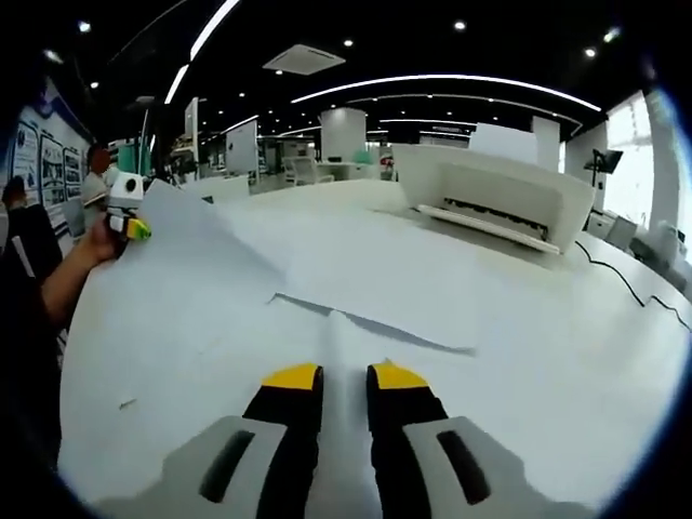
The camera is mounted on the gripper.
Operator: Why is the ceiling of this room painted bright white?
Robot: It isn't; the ceiling is black.
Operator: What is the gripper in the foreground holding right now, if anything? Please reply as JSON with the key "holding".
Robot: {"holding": null}
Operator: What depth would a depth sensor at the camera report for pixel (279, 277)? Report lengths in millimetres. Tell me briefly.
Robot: The depth is 224 mm.
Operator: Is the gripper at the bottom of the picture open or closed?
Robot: The gripper is open, with a gap between its yellow-tipped fingers.
